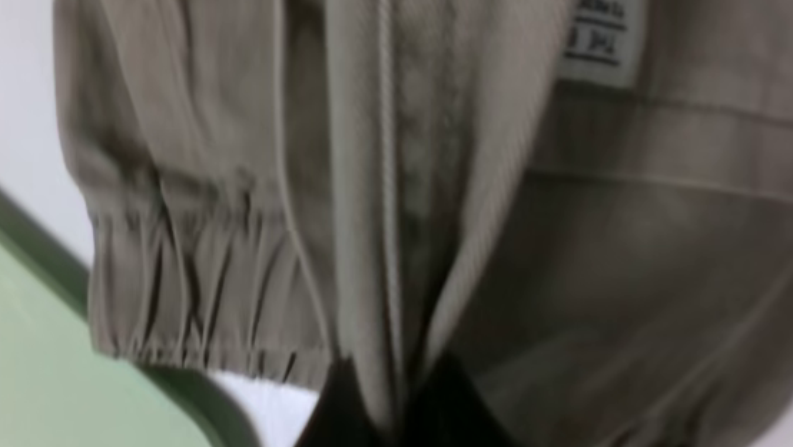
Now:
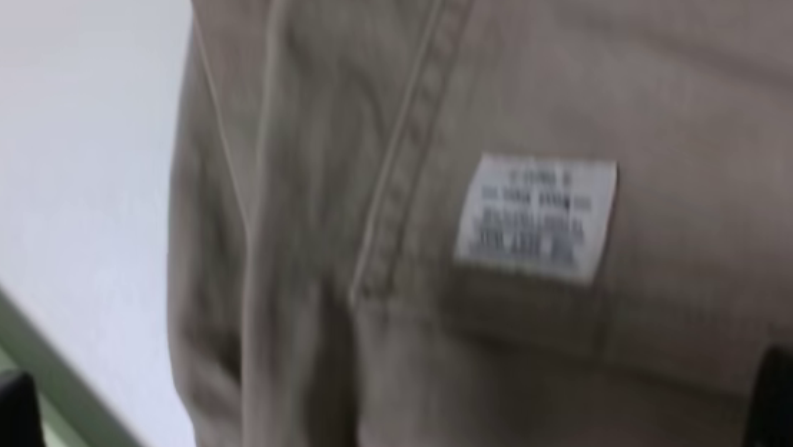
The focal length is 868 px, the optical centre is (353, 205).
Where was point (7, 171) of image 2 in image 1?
out of view
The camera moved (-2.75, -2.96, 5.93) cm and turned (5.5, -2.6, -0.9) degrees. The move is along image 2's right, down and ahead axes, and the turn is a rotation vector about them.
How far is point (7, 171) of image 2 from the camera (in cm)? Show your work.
Same point in image 1: out of view, so can't triangulate
Depth ≈ 26.1 cm
